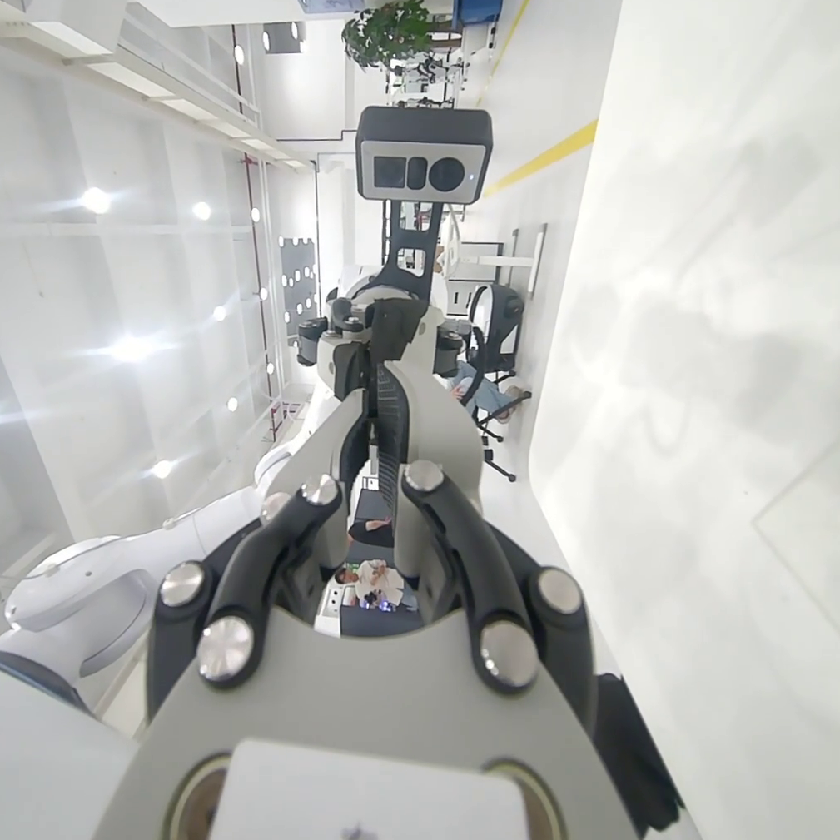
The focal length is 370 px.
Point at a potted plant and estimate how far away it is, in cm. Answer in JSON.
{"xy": [395, 32], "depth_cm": 417.6}
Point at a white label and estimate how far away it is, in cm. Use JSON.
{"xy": [289, 798], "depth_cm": 4.4}
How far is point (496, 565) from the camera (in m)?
0.068
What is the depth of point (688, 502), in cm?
22.7
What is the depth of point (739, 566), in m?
0.191
